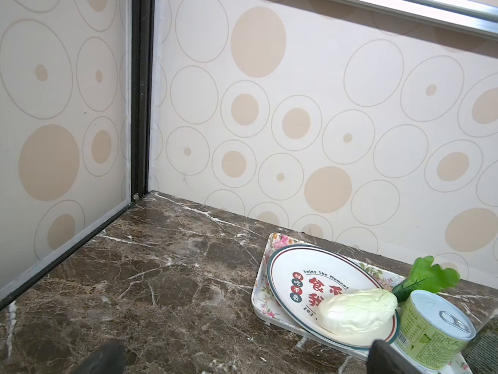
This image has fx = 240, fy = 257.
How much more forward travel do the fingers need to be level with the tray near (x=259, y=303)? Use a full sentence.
Moving straight along its axis, the tool tip reaches the level of the tray near (x=259, y=303) after 19.1 cm.
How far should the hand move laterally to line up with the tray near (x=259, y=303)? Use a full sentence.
With respect to the gripper tips, the lateral displacement of the tray near (x=259, y=303) is 2.6 cm to the right.
